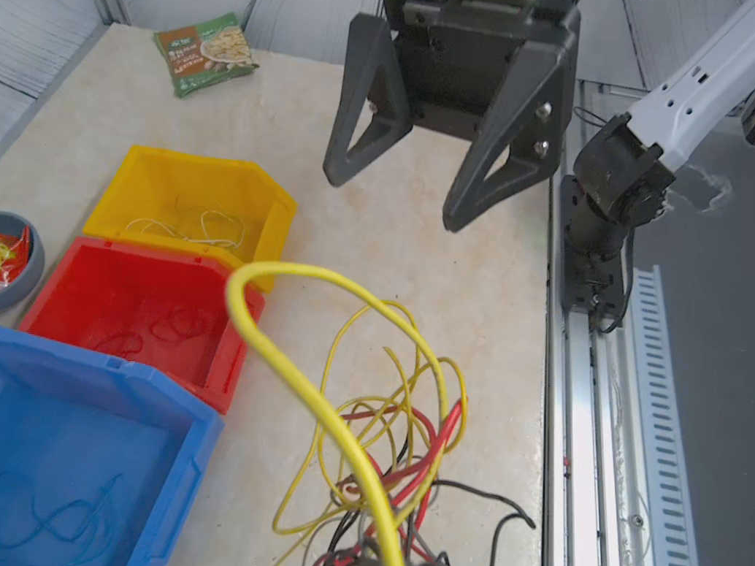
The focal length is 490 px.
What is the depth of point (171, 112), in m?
0.665
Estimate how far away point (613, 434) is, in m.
0.476
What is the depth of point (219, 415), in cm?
41.6
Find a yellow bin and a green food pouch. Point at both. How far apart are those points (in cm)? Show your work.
Yellow bin: pixel (179, 201), depth ≈ 57.6 cm
Green food pouch: pixel (204, 49), depth ≈ 71.5 cm
Gap across the image ≈ 23.5 cm
Depth gap = 71.5 - 57.6 = 13.9 cm
Total distance = √(gap across the image² + depth gap²) = √(23.5² + 13.9²) = 27.3 cm
